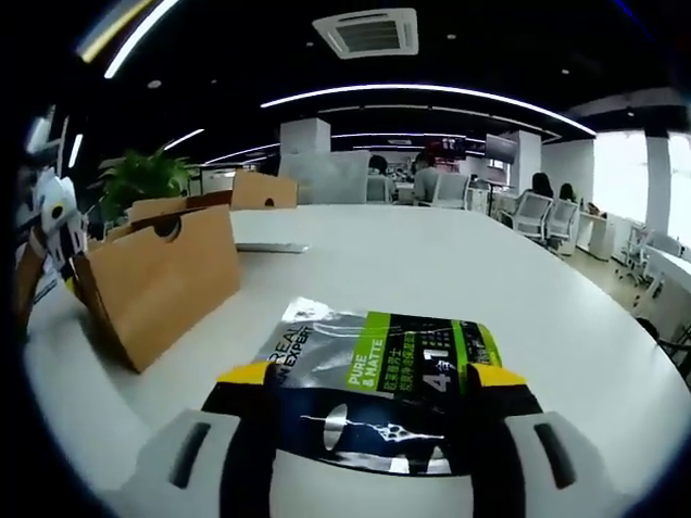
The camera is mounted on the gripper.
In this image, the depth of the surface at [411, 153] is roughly 4.9m.
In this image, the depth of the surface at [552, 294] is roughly 0.2m.
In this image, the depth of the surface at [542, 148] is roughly 3.7m.
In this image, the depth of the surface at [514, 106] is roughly 2.8m.
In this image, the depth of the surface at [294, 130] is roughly 4.8m.
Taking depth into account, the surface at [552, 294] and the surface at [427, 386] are 0.2m apart.
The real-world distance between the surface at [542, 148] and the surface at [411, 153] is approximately 3.7m.
